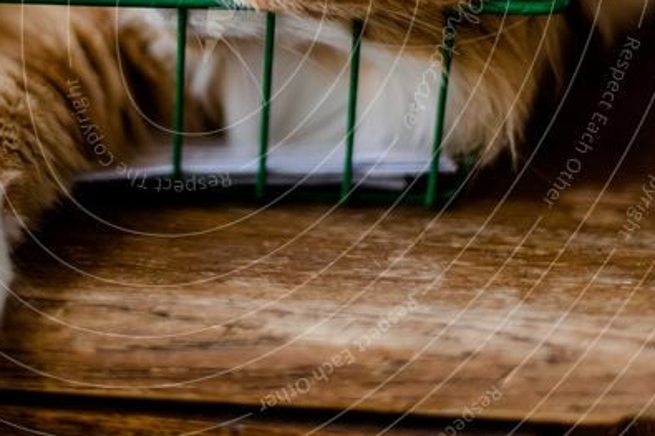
> What's the range from the camera to the green metal rod at [441, 110] (m)? Format: JSON
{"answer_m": 0.468}
> If you stretched a string from the green metal rod at [441, 110] straight to the spot at [639, 289], how long would it be (m)? Format: JSON
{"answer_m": 0.065}
> Give the 3D distance separating the spot at [211, 75] and the spot at [490, 373]. (in m) Format: JSON
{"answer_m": 0.123}
> Is the spot at [211, 75] more distant from the camera than 0.3 m? Format: JSON
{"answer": true}
> How far is the spot at [490, 373] from where the picture was taken (m)? Format: JSON
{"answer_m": 0.440}
> Please tell me the depth of the spot at [35, 118] as seen from the camera. (in m) Format: JSON
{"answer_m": 0.493}
> Give me the range from the camera to the spot at [639, 289]. (in m) Format: JSON
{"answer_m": 0.459}
